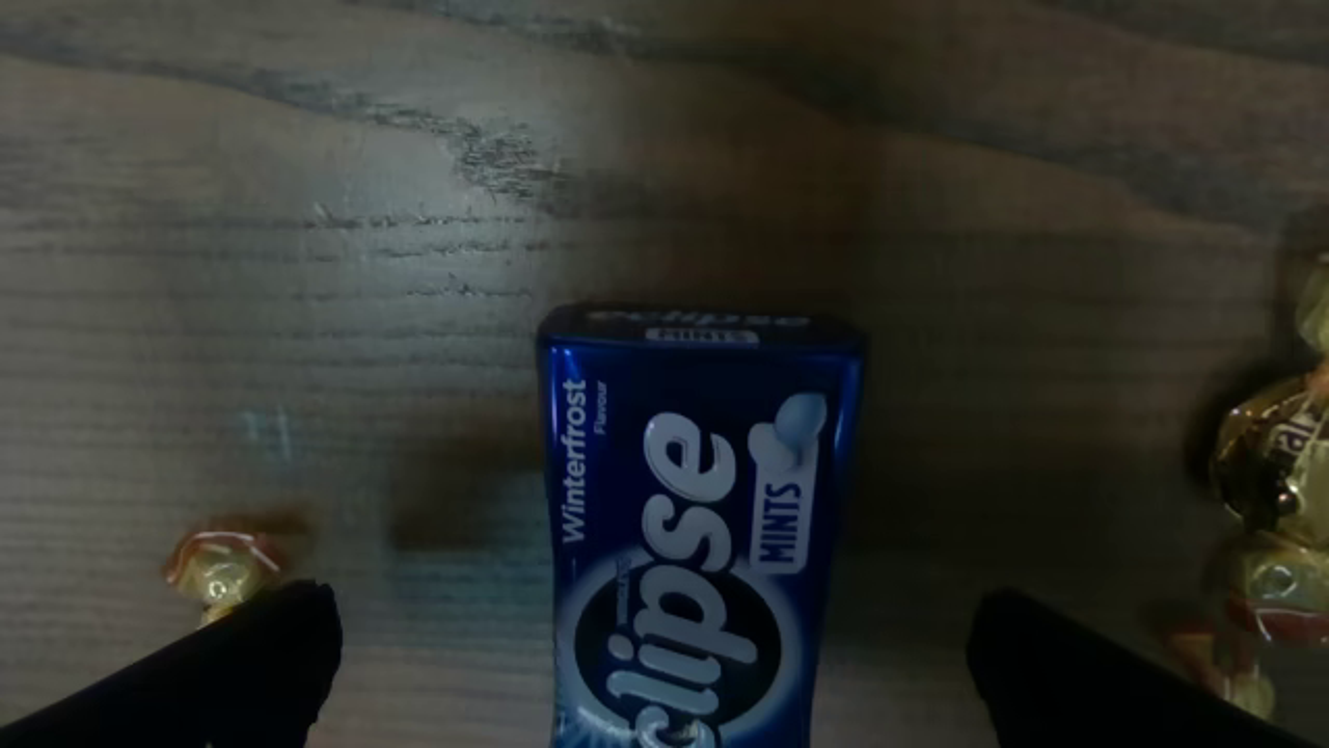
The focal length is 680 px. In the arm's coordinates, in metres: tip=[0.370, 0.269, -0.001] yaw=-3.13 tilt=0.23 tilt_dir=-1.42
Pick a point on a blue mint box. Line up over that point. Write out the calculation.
Blue mint box: at (702, 520)
Where the gripper would land: (662, 589)
Gap right in the picture ≈ 0.005 m
Gap up in the picture ≈ 0.019 m
Picture right, in the arm's axes = (cos(yaw), sin(yaw)) = (cos(-3.13), sin(-3.13)) = (-1.000, -0.012)
Picture up, in the arm's axes = (-sin(yaw), cos(yaw)) = (0.012, -1.000)
Move = gap right · picture right + gap up · picture up = 0.005 · (-1.000, -0.012) + 0.019 · (0.012, -1.000) = (-0.005, -0.019) m
Target = tip + move = (0.370, 0.269) + (-0.005, -0.019) = (0.365, 0.250) m
Length of the move = √((-0.005)² + (-0.019)²) = 0.01965 m
Already lined up (within 0.02 m)? 0.01965 < 0.02, so yes
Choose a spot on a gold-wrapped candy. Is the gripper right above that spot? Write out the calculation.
Gold-wrapped candy: at (225, 570)
Where the gripper would land: (662, 589)
Gap right in the picture ≈ -0.070 m
Gap up in the picture ≈ -0.003 m
Picture right, in the arm's axes = (cos(yaw), sin(yaw)) = (cos(-3.13), sin(-3.13)) = (-1.000, -0.012)
Picture up, in the arm's axes = (-sin(yaw), cos(yaw)) = (0.012, -1.000)
Move = gap right · picture right + gap up · picture up = -0.070 · (-1.000, -0.012) + (-0.003) · (0.012, -1.000) = (0.070, 0.004) m
Target = tip + move = (0.370, 0.269) + (0.070, 0.004) = (0.440, 0.273) m
Length of the move = √(0.070² + 0.004²) = 0.070 m
Lined up (within 0.02 m)? 0.070 ≥ 0.02, so no
